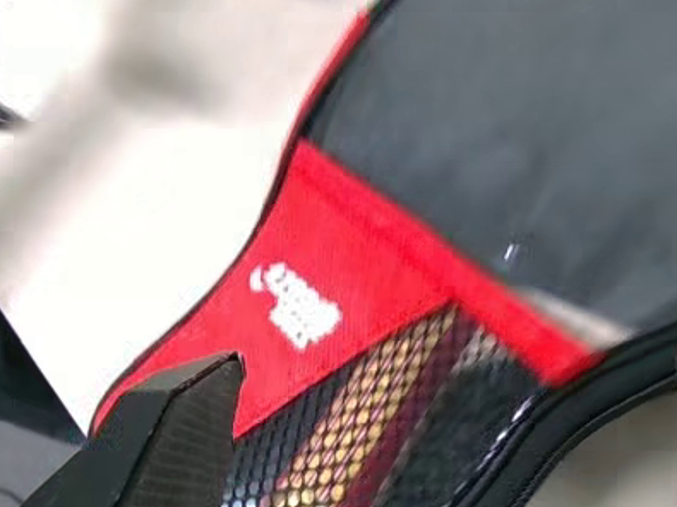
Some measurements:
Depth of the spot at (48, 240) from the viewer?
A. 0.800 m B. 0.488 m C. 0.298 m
C

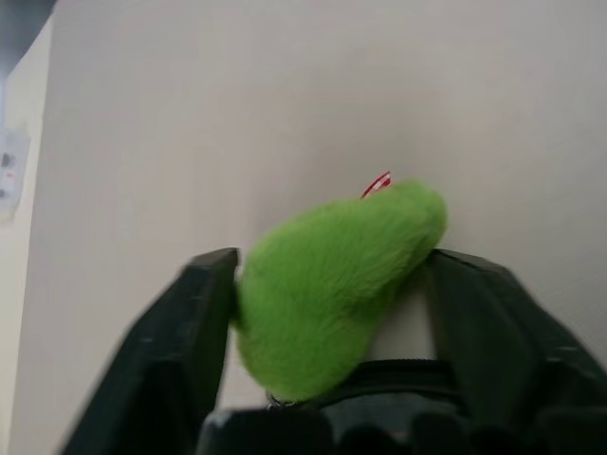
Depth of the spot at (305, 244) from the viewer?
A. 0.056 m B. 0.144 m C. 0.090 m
C

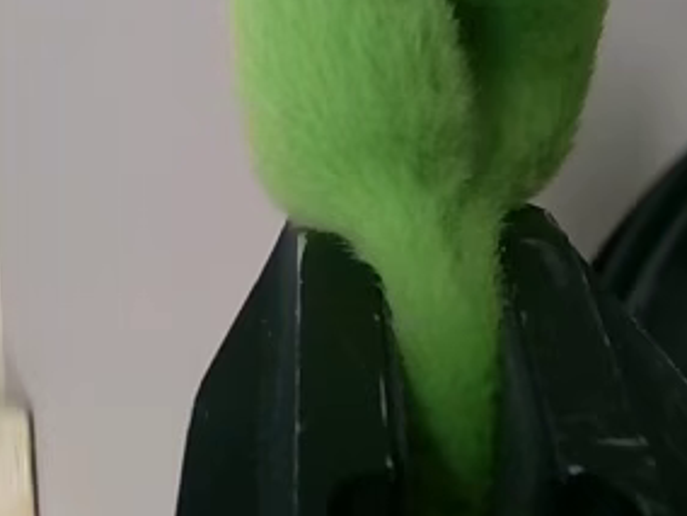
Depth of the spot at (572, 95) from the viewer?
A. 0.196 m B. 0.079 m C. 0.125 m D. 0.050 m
B

